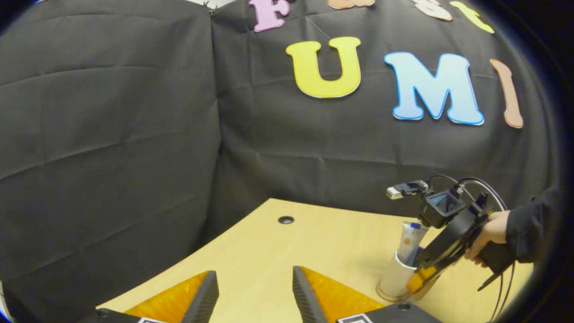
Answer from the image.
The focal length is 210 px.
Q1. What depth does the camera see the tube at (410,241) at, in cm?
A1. 30.8 centimetres

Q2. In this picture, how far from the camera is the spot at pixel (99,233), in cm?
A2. 48.9 centimetres

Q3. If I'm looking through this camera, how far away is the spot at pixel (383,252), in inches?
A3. 19.2 inches

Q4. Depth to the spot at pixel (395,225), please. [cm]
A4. 64.4 centimetres

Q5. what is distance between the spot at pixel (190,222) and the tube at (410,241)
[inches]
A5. 40.0 inches

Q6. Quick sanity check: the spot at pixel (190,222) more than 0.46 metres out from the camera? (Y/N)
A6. Y

